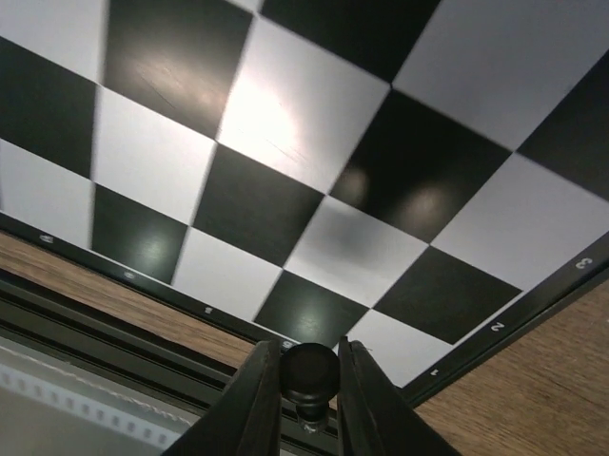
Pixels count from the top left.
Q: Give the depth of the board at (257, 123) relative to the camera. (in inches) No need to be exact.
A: 4 in
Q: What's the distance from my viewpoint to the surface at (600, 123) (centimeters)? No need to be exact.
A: 8 cm
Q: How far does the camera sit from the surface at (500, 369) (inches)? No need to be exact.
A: 6 in
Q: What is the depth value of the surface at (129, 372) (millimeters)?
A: 214 mm
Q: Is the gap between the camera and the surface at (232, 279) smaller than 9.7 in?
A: yes
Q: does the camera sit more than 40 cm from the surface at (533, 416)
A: no
